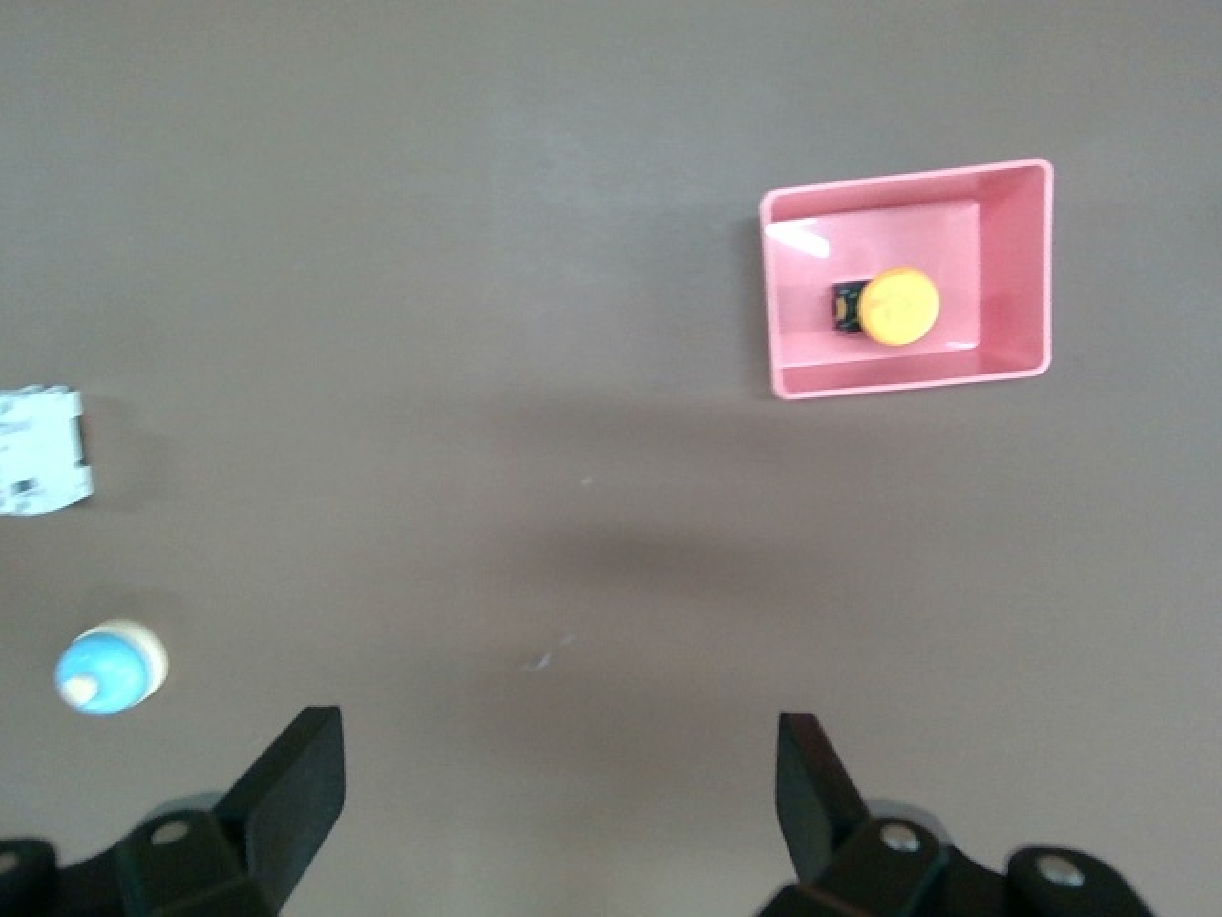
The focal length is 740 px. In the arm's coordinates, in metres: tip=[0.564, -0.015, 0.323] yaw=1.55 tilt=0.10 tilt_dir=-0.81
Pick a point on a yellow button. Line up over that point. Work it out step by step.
Yellow button: at (898, 306)
Spot straight below the gripper: (631, 457)
Gap right in the image: about 0.141 m
Gap up in the image: about 0.094 m
Image right, in the arm's axes = (cos(yaw), sin(yaw)) = (cos(1.55), sin(1.55)) = (0.021, 1.000)
Image up, in the arm's axes = (-sin(yaw), cos(yaw)) = (-1.000, 0.021)
Move = gap right * image right + gap up * image up = 0.141 * (0.021, 1.000) + 0.094 * (-1.000, 0.021) = (-0.091, 0.143) m
Goal = tip + move = (0.564, -0.015) + (-0.091, 0.143) = (0.473, 0.128) m
Length of the move = sqrt((-0.091)^2 + 0.143^2) = 0.169 m
Already lined up (within 0.02 m)? 0.169 >= 0.02, so no
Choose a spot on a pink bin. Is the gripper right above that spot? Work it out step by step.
Pink bin: at (974, 224)
Spot straight below the gripper: (631, 457)
Gap right in the image: about 0.208 m
Gap up in the image: about 0.142 m
Image right, in the arm's axes = (cos(yaw), sin(yaw)) = (cos(1.55), sin(1.55)) = (0.021, 1.000)
Image up, in the arm's axes = (-sin(yaw), cos(yaw)) = (-1.000, 0.021)
Move = gap right * image right + gap up * image up = 0.208 * (0.021, 1.000) + 0.142 * (-1.000, 0.021) = (-0.138, 0.211) m
Goal = tip + move = (0.564, -0.015) + (-0.138, 0.211) = (0.426, 0.196) m
Length of the move = sqrt((-0.138)^2 + 0.211^2) = 0.252 m
Lined up (within 0.02 m)? 0.252 >= 0.02, so no
